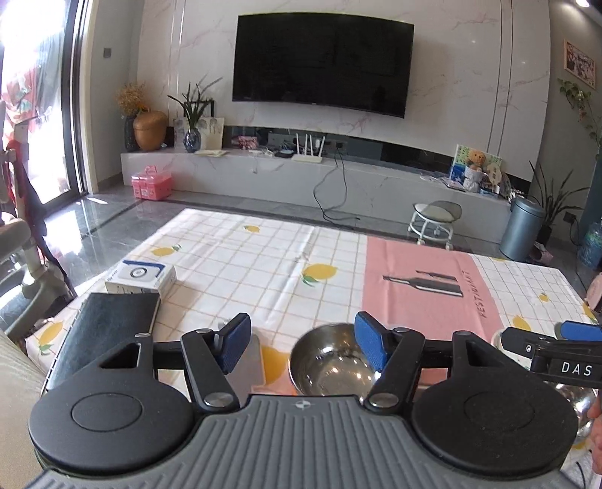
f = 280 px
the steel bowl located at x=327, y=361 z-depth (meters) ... 0.309
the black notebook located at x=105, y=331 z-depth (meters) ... 0.321
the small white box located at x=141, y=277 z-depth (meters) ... 0.428
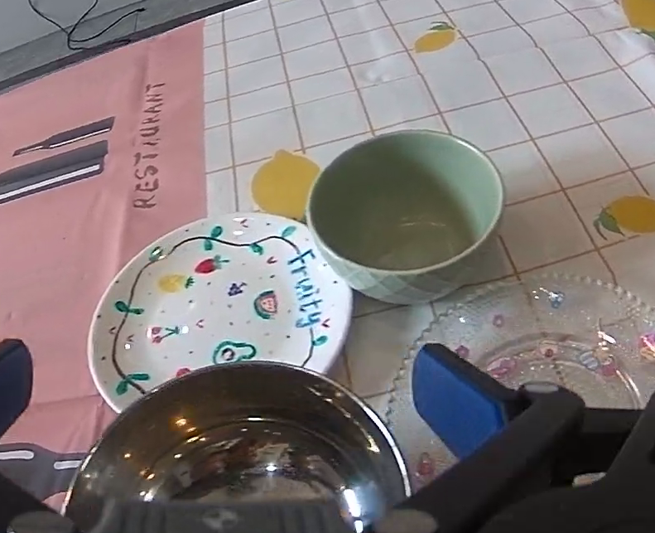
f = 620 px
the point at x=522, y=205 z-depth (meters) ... 0.353
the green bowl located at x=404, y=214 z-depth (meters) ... 0.346
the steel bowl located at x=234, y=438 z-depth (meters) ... 0.227
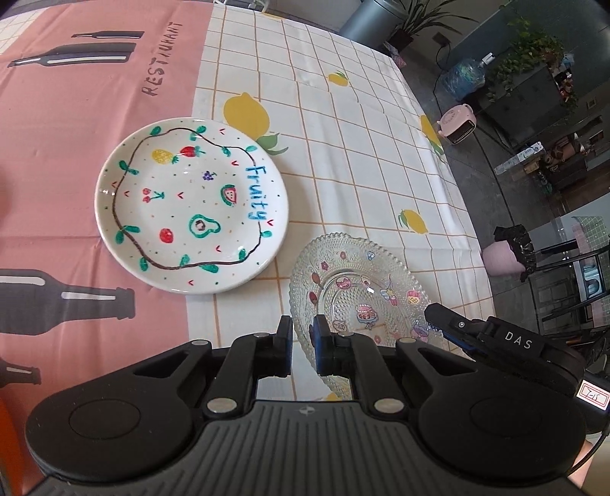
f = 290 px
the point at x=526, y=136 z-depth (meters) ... 2.424
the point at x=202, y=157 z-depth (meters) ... 0.208
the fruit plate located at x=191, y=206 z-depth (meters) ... 0.190
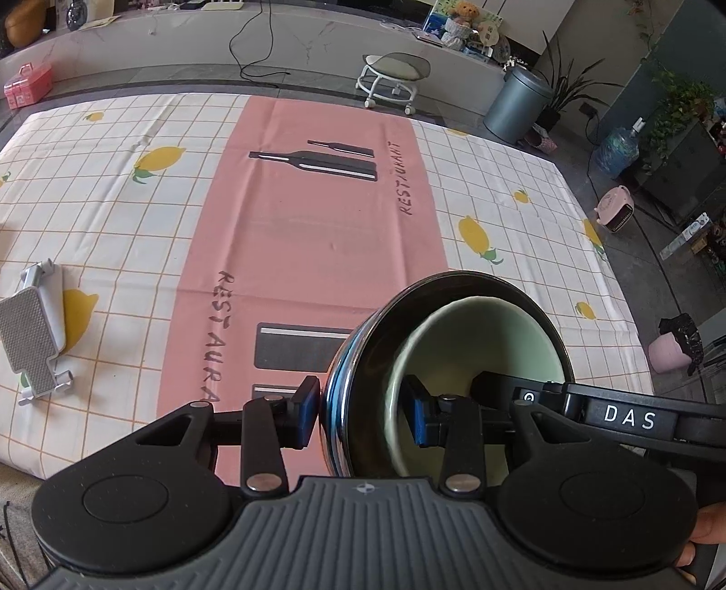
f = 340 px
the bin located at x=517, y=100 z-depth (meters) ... 1.358
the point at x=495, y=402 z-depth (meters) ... 0.149
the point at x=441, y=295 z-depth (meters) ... 0.136
